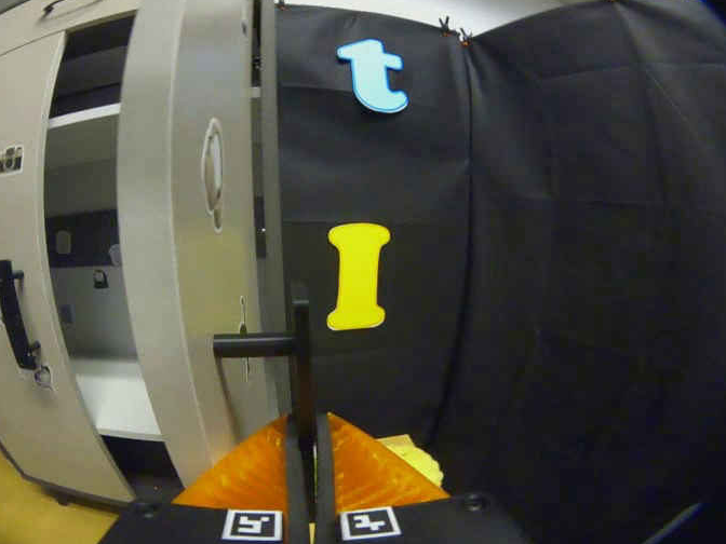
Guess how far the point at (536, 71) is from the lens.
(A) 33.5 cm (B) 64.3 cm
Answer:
(B) 64.3 cm
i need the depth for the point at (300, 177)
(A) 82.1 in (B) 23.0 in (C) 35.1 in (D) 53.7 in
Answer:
(B) 23.0 in
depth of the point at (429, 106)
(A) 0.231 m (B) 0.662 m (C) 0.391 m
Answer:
(B) 0.662 m
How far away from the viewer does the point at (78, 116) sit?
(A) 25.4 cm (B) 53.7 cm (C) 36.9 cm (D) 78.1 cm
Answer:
(A) 25.4 cm
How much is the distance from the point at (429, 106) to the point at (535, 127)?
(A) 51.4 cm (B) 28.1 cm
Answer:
(B) 28.1 cm
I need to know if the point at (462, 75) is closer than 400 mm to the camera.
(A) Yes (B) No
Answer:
(B) No
